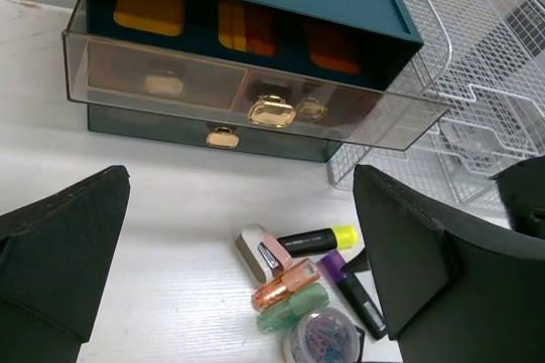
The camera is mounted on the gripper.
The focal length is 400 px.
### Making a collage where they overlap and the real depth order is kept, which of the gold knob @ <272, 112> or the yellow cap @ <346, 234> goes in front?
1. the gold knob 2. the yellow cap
1

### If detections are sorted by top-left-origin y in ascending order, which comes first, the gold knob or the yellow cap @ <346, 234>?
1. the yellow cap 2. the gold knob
2

